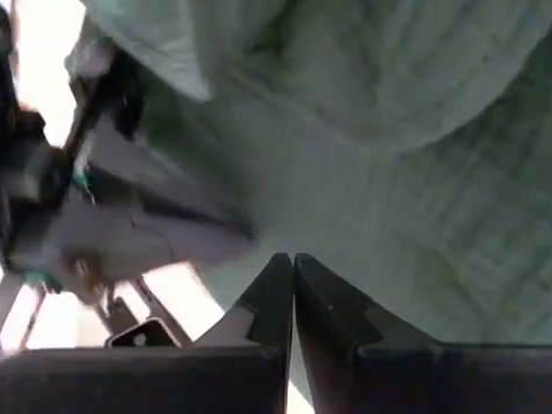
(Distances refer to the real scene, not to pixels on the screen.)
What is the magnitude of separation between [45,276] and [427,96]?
0.514ft

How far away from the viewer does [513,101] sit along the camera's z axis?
10.8 centimetres

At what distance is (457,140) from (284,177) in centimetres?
7.3

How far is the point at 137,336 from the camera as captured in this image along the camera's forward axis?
10.80 inches

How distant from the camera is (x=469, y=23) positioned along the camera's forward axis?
107 millimetres

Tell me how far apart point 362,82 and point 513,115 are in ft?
0.160

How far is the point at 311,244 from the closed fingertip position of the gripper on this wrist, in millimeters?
60

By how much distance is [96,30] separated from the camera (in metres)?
0.178

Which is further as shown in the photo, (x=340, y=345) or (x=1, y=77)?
(x=1, y=77)

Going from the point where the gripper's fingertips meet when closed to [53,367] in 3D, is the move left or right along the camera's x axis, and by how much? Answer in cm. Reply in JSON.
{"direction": "left", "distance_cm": 2.6}

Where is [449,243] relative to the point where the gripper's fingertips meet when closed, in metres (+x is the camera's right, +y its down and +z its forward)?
(0.054, -0.006, 0.021)

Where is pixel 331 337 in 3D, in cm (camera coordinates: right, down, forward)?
(1.0, 2.4, 6.8)

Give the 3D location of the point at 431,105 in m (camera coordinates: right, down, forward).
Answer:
(0.049, -0.032, 0.120)

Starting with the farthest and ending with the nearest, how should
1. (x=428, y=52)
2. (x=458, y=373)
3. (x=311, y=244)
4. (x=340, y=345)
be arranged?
(x=311, y=244) > (x=428, y=52) > (x=340, y=345) > (x=458, y=373)

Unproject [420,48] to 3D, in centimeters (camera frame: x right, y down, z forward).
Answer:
(4.5, -4.9, 11.8)

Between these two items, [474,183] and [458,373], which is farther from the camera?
[474,183]

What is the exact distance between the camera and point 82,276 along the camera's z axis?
150 millimetres

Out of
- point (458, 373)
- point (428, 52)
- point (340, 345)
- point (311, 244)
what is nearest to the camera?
point (458, 373)

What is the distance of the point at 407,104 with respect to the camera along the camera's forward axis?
12.4 cm

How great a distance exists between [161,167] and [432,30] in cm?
11.7

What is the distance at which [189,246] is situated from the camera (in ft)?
0.531

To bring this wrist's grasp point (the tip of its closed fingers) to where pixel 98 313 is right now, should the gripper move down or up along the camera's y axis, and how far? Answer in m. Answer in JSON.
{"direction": "down", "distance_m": 0.069}

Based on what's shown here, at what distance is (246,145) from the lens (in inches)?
7.10

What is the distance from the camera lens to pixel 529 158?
11.0cm

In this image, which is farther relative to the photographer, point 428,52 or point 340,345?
point 428,52

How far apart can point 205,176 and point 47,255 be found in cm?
8.7

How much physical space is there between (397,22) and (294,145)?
0.061m
